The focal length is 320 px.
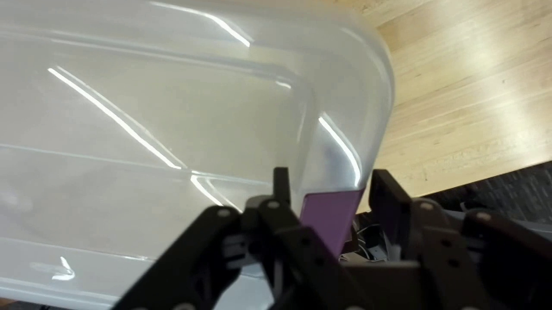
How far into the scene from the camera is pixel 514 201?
157.4 centimetres

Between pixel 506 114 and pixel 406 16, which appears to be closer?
pixel 406 16

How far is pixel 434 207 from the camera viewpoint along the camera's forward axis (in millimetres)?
125

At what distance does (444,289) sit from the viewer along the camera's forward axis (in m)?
0.075

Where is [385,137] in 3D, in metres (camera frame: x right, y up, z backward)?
(0.114, 0.018, -0.330)

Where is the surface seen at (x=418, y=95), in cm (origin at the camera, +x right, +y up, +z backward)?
(13.5, 5.7, -30.0)

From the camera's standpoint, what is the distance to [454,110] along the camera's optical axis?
308 mm

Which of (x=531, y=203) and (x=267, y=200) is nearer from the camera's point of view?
(x=267, y=200)

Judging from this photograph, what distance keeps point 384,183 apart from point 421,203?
28mm

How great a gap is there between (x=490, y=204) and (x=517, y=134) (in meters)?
1.541

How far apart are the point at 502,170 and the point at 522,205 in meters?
1.594

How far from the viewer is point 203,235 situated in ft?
0.339

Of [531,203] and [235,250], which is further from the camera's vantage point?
[531,203]

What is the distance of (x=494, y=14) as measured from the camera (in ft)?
0.852

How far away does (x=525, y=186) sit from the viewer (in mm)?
1525

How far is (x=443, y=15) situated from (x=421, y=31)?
0.76 inches

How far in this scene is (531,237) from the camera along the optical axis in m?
0.107

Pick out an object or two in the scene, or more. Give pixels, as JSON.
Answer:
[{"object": "translucent lid", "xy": [207, 121]}, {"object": "purple latch", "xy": [330, 211]}]
